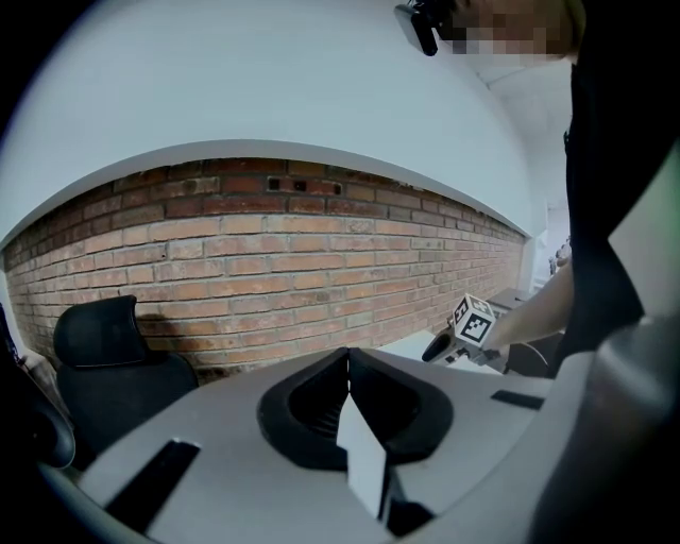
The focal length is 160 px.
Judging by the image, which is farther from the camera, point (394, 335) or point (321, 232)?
point (394, 335)

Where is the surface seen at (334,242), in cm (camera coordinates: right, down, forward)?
(-2.4, -9.3, 51.6)

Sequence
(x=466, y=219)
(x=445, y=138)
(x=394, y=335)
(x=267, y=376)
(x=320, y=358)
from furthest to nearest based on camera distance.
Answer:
1. (x=466, y=219)
2. (x=394, y=335)
3. (x=445, y=138)
4. (x=320, y=358)
5. (x=267, y=376)

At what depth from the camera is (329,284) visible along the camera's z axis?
53.4 cm

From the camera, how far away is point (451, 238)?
759 mm

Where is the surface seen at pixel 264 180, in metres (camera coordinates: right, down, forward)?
(-0.222, -0.262, 0.399)

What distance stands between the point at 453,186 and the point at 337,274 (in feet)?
1.839

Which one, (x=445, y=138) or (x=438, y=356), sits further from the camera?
(x=445, y=138)

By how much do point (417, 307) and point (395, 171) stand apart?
0.605 metres

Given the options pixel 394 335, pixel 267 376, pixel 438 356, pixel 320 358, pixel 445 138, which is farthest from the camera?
pixel 394 335

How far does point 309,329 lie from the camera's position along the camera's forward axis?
533 mm

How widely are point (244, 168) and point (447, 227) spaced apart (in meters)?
0.907

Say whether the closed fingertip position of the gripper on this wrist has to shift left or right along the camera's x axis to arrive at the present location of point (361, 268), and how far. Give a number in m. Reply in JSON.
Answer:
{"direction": "right", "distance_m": 0.065}

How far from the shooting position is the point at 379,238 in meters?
0.581

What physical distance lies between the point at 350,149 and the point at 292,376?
1.444ft

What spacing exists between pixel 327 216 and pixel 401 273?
0.382 meters

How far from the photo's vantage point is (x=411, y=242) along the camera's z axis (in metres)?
0.648

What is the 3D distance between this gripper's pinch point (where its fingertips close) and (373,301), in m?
0.525

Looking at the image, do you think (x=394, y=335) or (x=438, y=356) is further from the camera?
(x=394, y=335)

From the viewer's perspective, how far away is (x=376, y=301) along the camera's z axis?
0.624 m

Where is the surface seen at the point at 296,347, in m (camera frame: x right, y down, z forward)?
(-0.158, 0.272, 0.525)

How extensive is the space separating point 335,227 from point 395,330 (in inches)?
21.10

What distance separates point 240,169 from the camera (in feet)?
1.201

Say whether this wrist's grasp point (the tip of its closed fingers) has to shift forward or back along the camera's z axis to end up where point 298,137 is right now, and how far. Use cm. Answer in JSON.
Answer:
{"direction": "forward", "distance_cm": 17.5}

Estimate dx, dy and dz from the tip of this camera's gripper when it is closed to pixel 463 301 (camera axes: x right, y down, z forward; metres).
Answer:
(0.262, 0.013, 0.192)

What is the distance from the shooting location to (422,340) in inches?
27.91

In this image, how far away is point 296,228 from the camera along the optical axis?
0.463 metres
